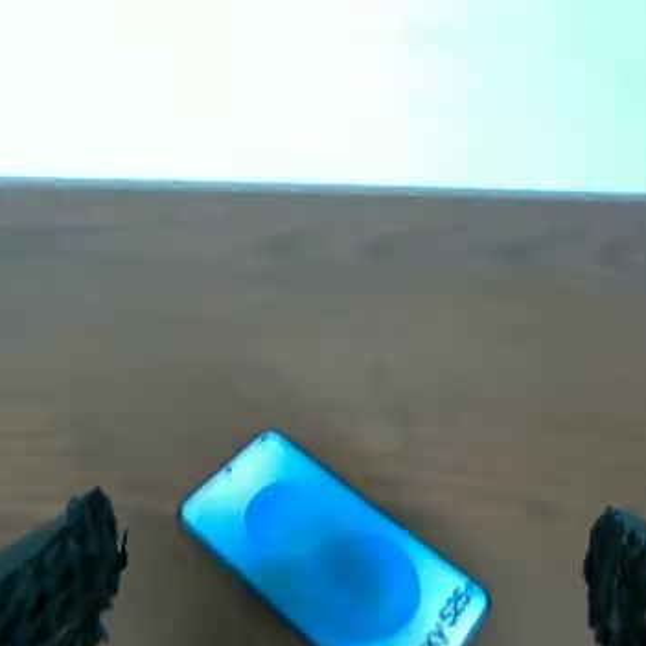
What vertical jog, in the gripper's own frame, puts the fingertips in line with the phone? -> Down 16.8 cm
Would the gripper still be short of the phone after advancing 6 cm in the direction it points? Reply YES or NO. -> YES
